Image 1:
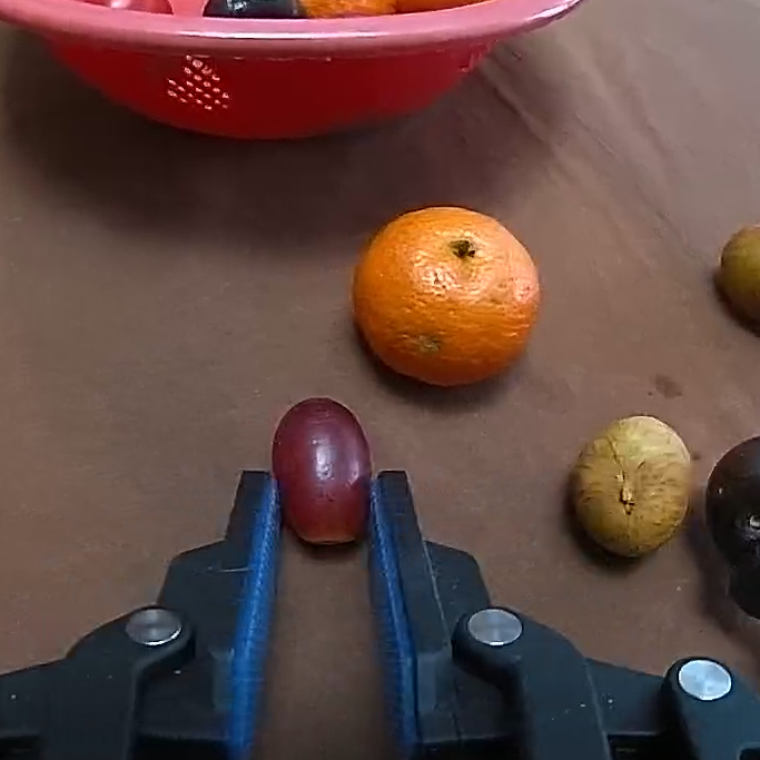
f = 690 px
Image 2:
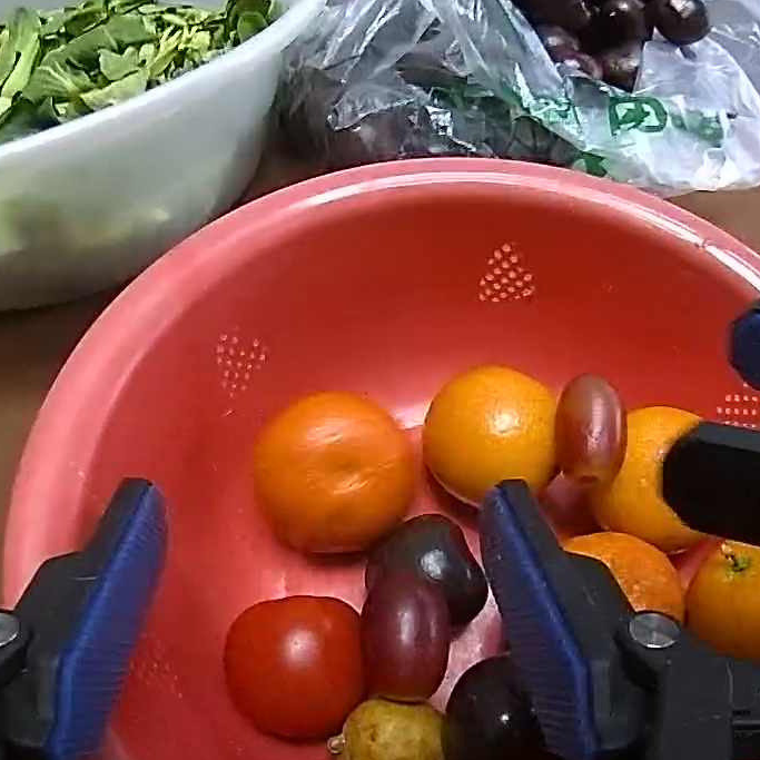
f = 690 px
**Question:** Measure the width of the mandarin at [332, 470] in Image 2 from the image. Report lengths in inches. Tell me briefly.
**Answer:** About 1.6 inches.

